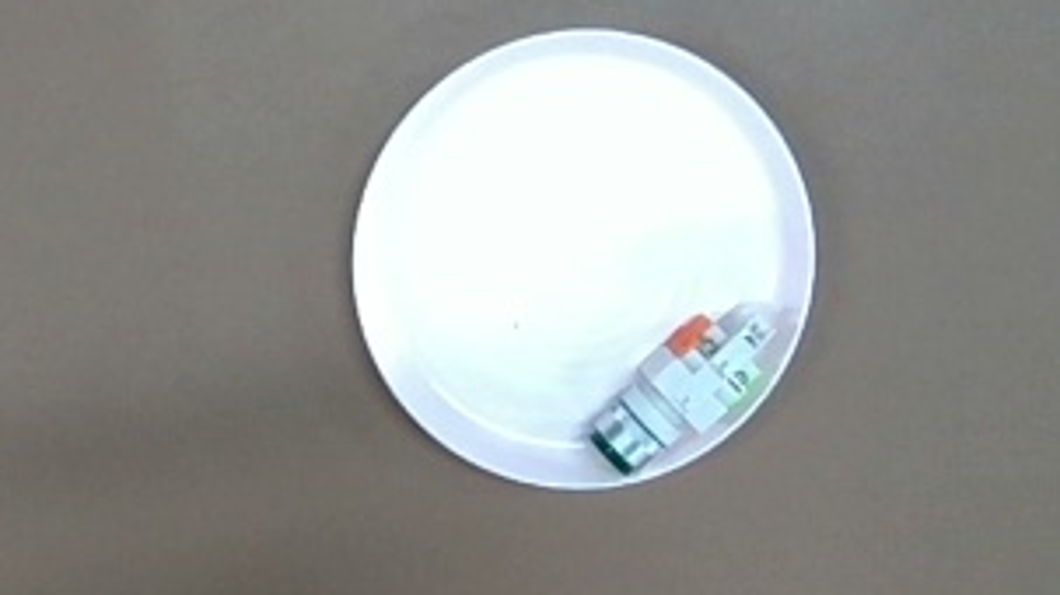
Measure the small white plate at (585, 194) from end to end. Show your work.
Actual size: about 18.5 cm
Opposite edges: (355, 260), (813, 260)
Size in the image = 813 - 355 = 458 px
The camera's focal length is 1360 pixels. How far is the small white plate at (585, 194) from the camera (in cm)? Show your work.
Depth = focal length * actual size / size in the image = 1360 * 18.5 / 458 = 54.9 cm
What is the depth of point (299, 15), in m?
0.550
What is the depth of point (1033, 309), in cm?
55.3
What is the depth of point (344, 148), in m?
0.558
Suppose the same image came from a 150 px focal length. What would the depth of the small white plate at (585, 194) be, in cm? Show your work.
Depth = focal length * actual size / size in the image = 150 * 18.5 / 458 = 6.1 cm
